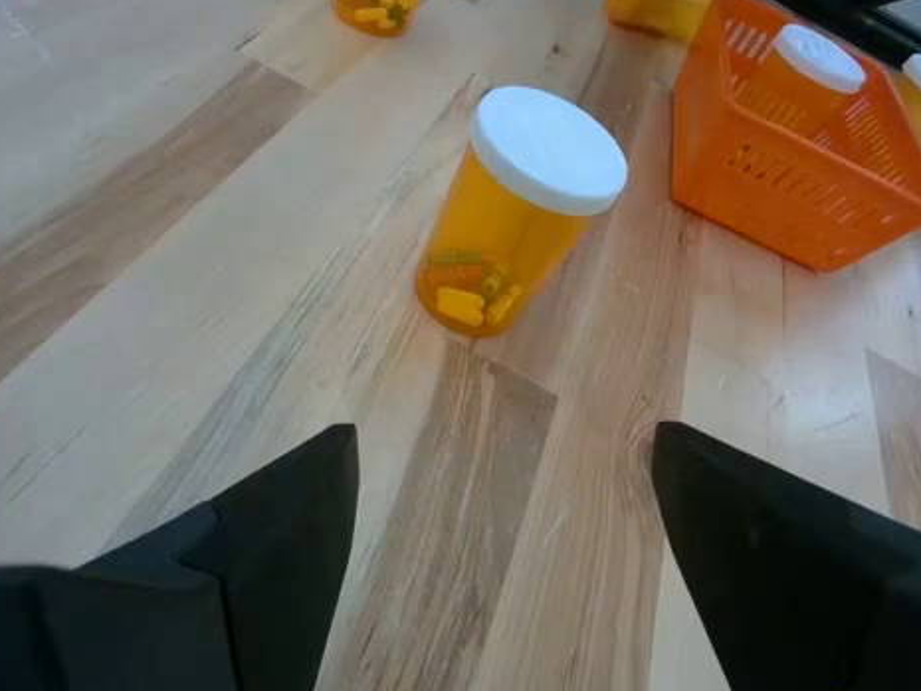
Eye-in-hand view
### In the direction the gripper is pointing, how far off is the pill bottle at (539,179)?
A: 102 mm
B: 68 mm
B

### How far the fingers are from the orange basket at (830,195)?
A: 62 mm
B: 124 mm
C: 248 mm
C

### If I want the fingers aimed exactly at the pill bottle at (539,179), how do I shift them without going forward?
A: right: 11 mm, down: 39 mm
B: right: 11 mm, up: 39 mm
B

